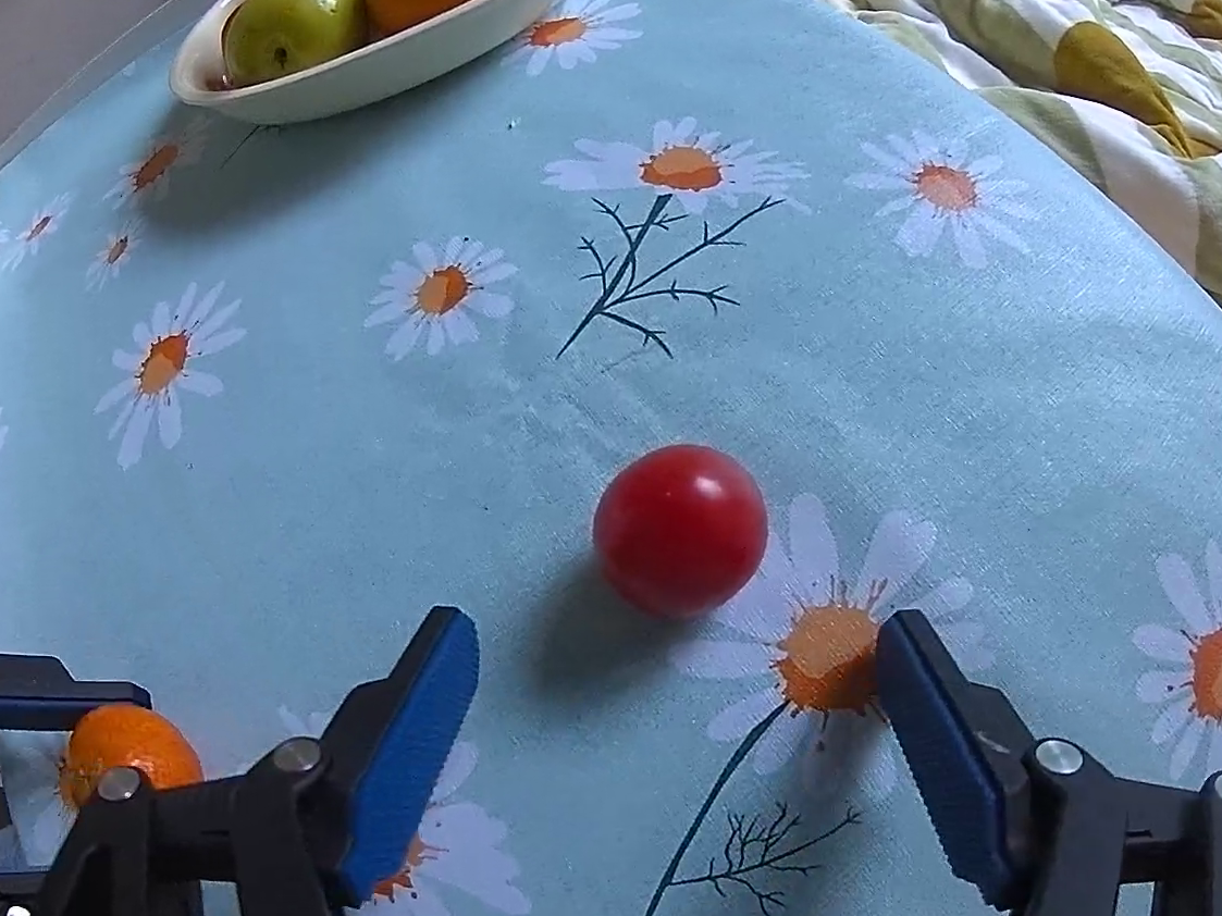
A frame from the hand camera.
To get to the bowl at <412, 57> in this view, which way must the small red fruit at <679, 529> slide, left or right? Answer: Left.
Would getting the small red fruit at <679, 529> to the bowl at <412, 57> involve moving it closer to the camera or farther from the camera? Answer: Farther.
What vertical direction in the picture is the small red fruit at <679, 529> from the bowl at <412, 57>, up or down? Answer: Down.
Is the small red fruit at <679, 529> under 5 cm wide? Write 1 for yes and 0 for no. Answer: 1
